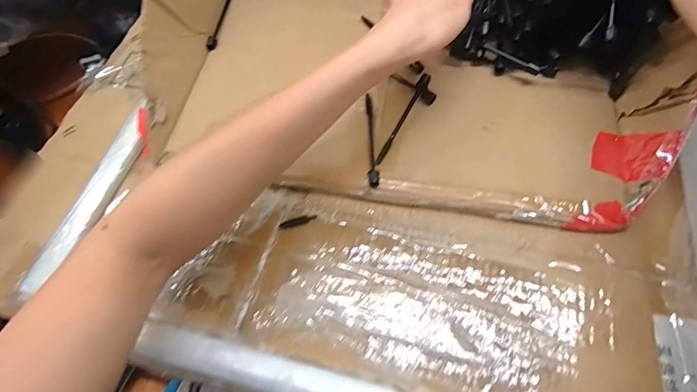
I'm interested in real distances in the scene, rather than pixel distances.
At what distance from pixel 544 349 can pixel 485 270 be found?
6.5cm

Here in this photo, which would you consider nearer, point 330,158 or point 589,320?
point 589,320

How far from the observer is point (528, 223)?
0.996 feet

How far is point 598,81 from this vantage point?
34.8 centimetres

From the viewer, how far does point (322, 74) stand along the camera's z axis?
9.97 inches

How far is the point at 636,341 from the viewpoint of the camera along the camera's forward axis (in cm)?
25.8

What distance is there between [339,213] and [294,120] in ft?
0.340

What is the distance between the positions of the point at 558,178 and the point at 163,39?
0.407m

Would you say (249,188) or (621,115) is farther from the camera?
(621,115)

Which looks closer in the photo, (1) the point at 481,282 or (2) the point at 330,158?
(1) the point at 481,282

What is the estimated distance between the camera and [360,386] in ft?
0.814

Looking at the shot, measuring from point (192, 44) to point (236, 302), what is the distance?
0.290m

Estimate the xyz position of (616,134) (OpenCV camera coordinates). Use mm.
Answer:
(232, -53, 319)

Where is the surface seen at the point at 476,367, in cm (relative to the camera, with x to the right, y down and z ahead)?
(8.9, 11.9, 25.6)

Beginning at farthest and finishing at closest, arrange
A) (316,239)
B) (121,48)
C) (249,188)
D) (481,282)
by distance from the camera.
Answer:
(121,48)
(316,239)
(481,282)
(249,188)

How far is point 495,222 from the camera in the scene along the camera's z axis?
308 millimetres

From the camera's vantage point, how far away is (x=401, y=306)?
28.0 centimetres

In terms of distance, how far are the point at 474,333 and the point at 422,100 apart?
8.26 inches

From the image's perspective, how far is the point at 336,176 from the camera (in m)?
0.339

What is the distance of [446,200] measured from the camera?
313 millimetres

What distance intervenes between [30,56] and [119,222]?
514 millimetres

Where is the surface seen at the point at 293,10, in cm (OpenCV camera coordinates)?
(-6.5, -21.8, 43.6)

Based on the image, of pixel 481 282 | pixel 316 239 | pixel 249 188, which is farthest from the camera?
pixel 316 239
